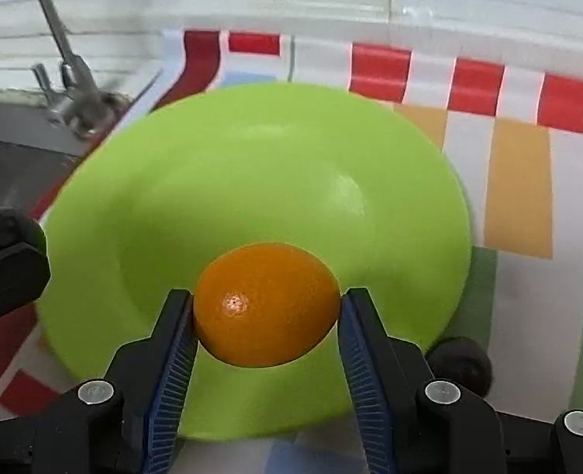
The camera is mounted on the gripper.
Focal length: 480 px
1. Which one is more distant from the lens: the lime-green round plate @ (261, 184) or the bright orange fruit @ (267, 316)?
The lime-green round plate.
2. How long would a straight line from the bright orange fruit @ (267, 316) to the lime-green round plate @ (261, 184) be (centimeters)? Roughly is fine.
About 16 centimeters.
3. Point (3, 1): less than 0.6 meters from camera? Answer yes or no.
Yes.
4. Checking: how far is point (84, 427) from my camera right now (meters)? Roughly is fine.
About 0.07 meters.
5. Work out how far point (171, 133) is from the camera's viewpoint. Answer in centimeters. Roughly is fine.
About 28 centimeters.
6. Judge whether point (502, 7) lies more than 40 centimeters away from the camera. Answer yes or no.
No.
